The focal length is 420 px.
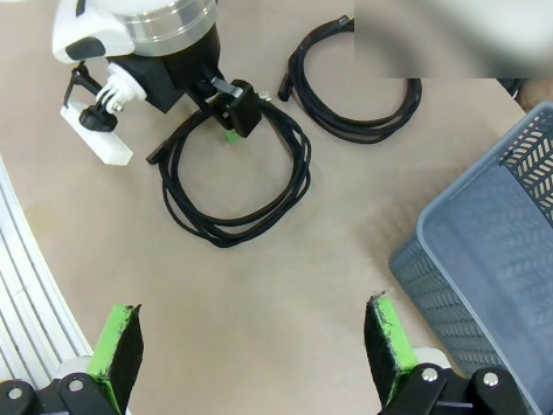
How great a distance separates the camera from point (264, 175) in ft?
1.50

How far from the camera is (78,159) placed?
1.513 feet

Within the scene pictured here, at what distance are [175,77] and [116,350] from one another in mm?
258

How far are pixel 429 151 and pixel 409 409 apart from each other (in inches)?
16.93

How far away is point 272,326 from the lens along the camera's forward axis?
16.17 inches

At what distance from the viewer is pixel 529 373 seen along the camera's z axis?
0.39 metres

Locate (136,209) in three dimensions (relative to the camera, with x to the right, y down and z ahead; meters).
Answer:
(-0.153, 0.003, 0.444)

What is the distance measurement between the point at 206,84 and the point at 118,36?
0.332ft

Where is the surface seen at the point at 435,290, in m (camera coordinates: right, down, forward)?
(0.134, 0.070, 0.336)

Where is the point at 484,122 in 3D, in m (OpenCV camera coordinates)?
(0.265, -0.105, 0.486)

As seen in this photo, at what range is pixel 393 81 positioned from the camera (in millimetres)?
498

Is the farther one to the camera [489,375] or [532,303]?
[532,303]

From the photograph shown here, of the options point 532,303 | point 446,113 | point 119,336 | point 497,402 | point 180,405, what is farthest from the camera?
point 446,113

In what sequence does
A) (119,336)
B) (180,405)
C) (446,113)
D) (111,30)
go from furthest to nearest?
(446,113) → (180,405) → (111,30) → (119,336)

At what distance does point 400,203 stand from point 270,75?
0.711 ft

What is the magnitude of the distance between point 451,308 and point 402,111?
24.4 centimetres

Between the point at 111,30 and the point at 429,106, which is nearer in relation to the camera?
the point at 111,30

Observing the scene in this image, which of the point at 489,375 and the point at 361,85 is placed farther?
the point at 361,85

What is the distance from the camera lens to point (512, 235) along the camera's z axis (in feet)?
1.44

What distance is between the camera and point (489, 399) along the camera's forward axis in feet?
0.27

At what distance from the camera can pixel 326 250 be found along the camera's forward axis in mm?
435

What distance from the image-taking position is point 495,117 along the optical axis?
0.49 metres

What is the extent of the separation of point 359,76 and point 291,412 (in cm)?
39.0
